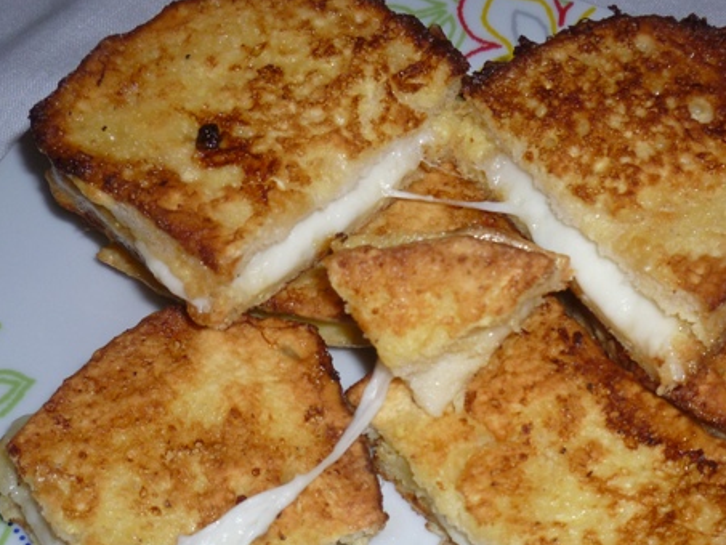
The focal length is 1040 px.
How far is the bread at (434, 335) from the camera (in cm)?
22.4
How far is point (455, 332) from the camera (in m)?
0.213
